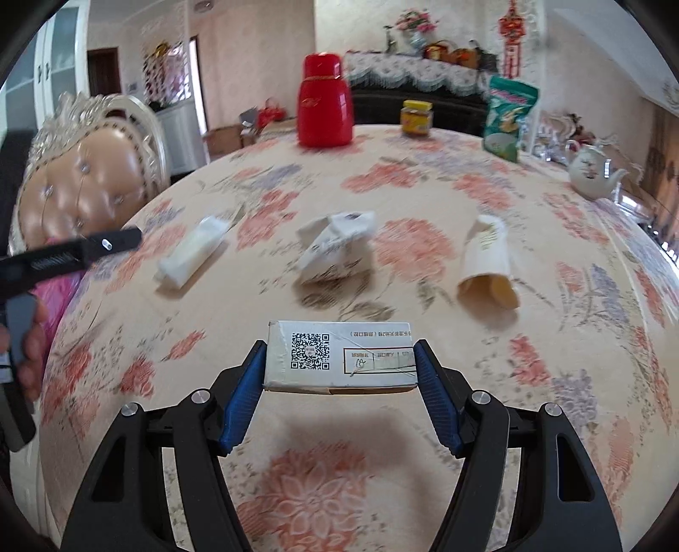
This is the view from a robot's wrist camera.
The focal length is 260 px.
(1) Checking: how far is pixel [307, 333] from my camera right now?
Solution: approximately 11.4 centimeters
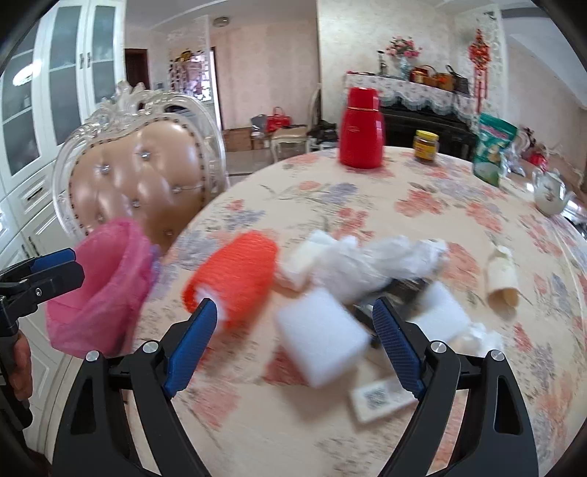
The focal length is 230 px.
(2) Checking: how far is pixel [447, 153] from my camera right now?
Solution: approximately 200.7 centimeters
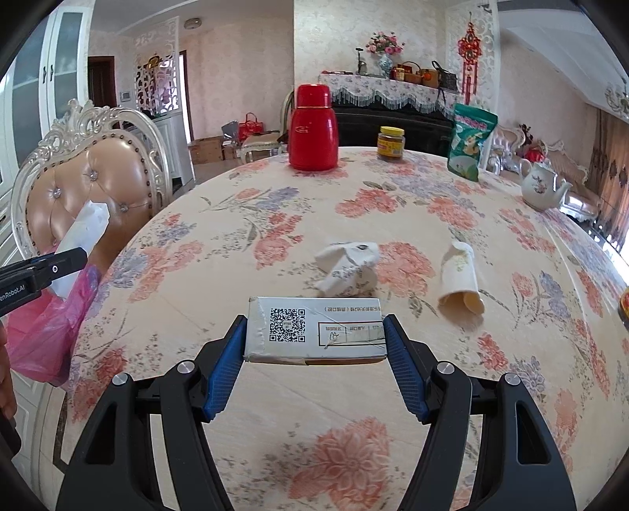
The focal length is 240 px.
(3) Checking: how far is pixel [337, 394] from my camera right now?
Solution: approximately 18.1 centimeters
